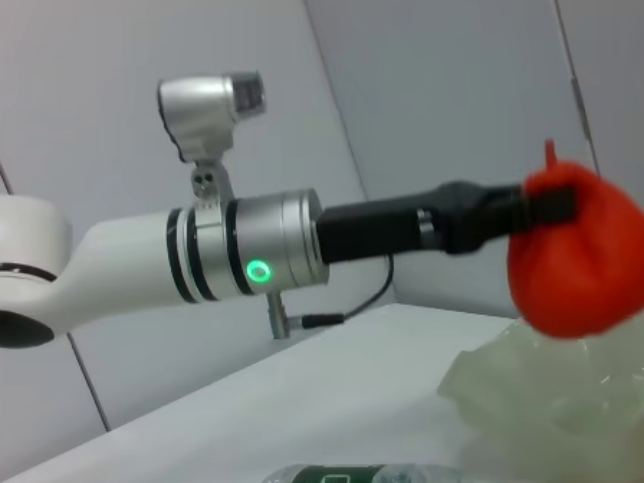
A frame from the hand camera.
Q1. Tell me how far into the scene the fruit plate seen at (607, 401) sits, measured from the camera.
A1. The camera is 58.6 cm from the fruit plate seen at (607, 401).

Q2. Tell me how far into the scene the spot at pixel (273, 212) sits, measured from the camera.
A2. The camera is 49.4 cm from the spot at pixel (273, 212).

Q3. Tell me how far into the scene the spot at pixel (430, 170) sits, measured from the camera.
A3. The camera is 88.2 cm from the spot at pixel (430, 170).

